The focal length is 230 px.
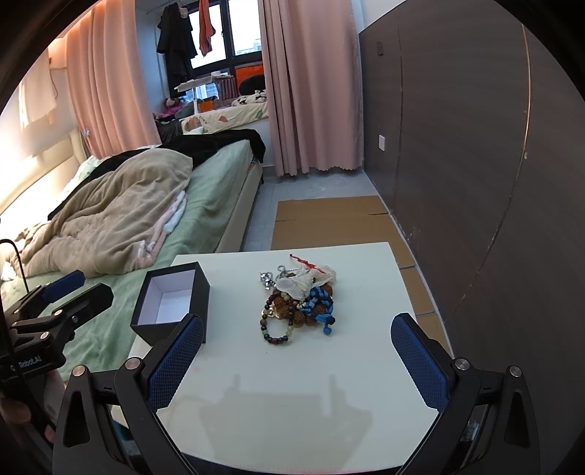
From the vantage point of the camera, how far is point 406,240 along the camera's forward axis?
104.2cm

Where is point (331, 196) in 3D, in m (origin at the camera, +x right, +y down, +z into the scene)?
(0.243, -0.370, 1.470)

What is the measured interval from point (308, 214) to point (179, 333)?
1271 mm

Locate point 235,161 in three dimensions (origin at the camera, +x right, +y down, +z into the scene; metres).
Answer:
(-0.285, -0.424, 0.981)

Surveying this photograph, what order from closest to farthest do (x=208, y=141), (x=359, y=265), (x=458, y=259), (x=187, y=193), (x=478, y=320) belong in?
(x=359, y=265), (x=478, y=320), (x=458, y=259), (x=187, y=193), (x=208, y=141)

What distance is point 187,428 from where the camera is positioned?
0.188 metres

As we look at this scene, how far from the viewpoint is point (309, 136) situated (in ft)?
4.957

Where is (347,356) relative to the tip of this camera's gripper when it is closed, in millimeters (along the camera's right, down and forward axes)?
(64, 95, 127)

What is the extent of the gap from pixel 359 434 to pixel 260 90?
6.406ft

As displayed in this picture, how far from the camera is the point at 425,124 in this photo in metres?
0.675

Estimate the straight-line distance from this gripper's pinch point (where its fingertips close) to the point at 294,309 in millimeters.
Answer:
166

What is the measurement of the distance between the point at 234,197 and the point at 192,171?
241 mm

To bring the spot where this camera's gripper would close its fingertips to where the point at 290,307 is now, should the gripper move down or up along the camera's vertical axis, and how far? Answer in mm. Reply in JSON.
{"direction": "down", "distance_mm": 37}

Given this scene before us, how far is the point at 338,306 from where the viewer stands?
31.4cm

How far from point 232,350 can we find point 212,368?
3.8 centimetres

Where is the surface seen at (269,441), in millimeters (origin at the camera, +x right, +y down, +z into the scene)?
(-29, 210, 182)

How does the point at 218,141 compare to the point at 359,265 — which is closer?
the point at 359,265

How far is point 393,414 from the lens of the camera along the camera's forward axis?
0.616 feet

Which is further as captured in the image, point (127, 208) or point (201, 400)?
point (127, 208)

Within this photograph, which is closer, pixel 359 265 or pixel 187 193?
pixel 359 265

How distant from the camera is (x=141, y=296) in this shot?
0.958 feet

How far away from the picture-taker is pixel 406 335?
0.087m

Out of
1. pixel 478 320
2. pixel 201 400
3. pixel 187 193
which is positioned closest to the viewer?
pixel 201 400

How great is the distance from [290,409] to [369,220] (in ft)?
3.746

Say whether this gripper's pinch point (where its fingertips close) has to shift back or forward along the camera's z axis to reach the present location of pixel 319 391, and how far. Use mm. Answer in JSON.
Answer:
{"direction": "forward", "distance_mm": 97}

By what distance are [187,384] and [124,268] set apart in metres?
0.344

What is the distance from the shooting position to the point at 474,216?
50.1cm
